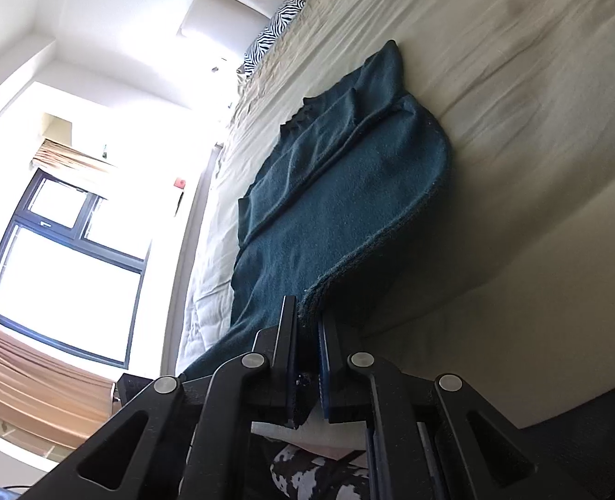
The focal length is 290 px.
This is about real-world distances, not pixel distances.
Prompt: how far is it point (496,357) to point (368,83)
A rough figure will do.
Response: ~420 mm.

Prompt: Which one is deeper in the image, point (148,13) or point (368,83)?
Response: Point (148,13).

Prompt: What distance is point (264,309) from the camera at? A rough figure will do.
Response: ~455 mm.

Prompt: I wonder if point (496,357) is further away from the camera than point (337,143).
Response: No.

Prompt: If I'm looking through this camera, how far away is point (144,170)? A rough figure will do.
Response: ~2755 mm.

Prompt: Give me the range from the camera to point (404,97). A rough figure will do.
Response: ~309 mm.

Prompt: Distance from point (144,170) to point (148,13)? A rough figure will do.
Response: ~1747 mm.

